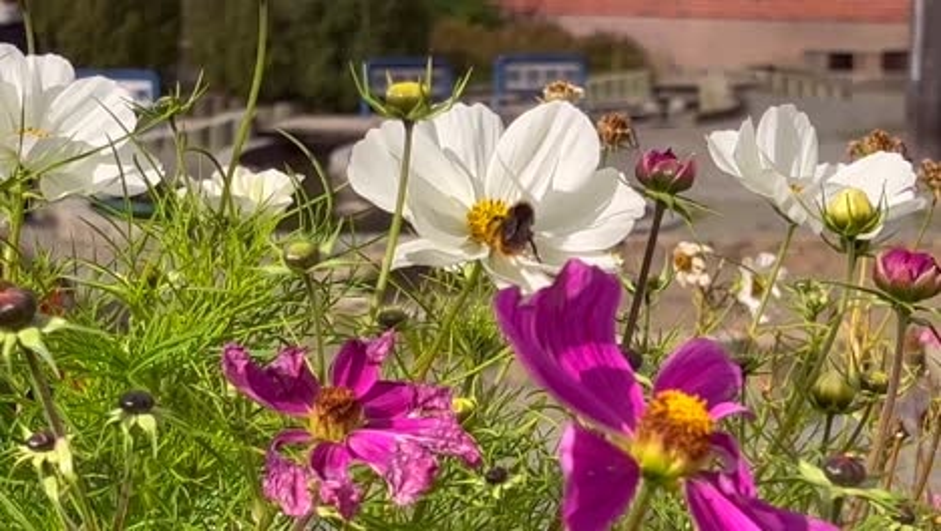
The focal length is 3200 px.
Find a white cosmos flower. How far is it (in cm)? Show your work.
Pixel: (501, 190)
Opposite edges: (348, 169), (642, 212)
Size in the image = sqrt((642 - 348)**2 + (212 - 169)**2) = 297 px
Physical size ~ 7.7 cm
Depth = focal length * physical size / size in the image = 3200 * 7.7 / 297 = 83.0 cm
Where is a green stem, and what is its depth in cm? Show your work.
Pixel: (395, 222)
Opposite edges: (374, 318), (413, 121)
Size in the image = sqrt((413 - 374)**2 + (318 - 121)**2) = 201 px
Physical size ~ 5.0 cm
Depth = focal length * physical size / size in the image = 3200 * 5.0 / 201 = 79.6 cm
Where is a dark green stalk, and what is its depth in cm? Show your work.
Pixel: (642, 276)
Opposite edges: (624, 350), (662, 202)
Size in the image = sqrt((662 - 624)**2 + (350 - 202)**2) = 153 px
Physical size ~ 4.1 cm
Depth = focal length * physical size / size in the image = 3200 * 4.1 / 153 = 85.8 cm
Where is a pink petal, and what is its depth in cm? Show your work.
Pixel: (576, 344)
Opposite edges: (541, 290), (628, 431)
Size in the image = sqrt((628 - 541)**2 + (431 - 290)**2) = 166 px
Physical size ~ 3.6 cm
Depth = focal length * physical size / size in the image = 3200 * 3.6 / 166 = 69.4 cm
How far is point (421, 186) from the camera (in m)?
0.815
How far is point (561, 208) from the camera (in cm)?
82.7
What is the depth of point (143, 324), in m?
0.848
